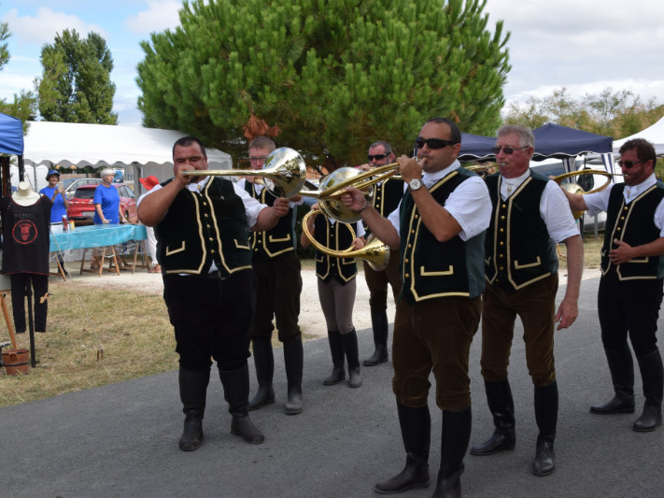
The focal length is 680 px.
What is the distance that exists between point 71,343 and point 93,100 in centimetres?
3420

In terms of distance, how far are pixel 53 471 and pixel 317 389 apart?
2186 mm

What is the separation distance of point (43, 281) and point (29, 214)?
2.49ft

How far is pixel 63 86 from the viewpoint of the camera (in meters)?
38.2

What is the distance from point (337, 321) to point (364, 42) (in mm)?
9617

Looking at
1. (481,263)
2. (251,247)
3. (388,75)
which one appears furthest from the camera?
(388,75)

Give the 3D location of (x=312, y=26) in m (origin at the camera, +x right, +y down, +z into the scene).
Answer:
(-0.41, -4.64, 14.18)

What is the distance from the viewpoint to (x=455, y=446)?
3.32 metres

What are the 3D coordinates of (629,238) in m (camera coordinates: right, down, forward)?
(1.95, -0.07, 4.43)

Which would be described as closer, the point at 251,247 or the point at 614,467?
the point at 614,467

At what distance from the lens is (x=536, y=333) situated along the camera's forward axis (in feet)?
12.4

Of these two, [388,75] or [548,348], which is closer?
[548,348]

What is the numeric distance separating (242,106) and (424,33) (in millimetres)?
4136

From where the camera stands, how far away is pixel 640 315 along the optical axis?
4376mm

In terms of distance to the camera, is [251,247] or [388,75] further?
[388,75]

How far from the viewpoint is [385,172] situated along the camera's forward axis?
349 centimetres

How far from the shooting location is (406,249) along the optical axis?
3427mm

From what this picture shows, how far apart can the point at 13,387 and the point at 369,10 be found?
11169mm

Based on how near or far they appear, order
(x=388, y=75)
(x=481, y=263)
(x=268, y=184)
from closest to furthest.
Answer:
1. (x=481, y=263)
2. (x=268, y=184)
3. (x=388, y=75)

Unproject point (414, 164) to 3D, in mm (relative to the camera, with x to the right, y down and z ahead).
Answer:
(380, -388, 3134)

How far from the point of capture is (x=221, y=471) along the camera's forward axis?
3913 mm

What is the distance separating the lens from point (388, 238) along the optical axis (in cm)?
351

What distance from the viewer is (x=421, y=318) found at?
10.9 ft
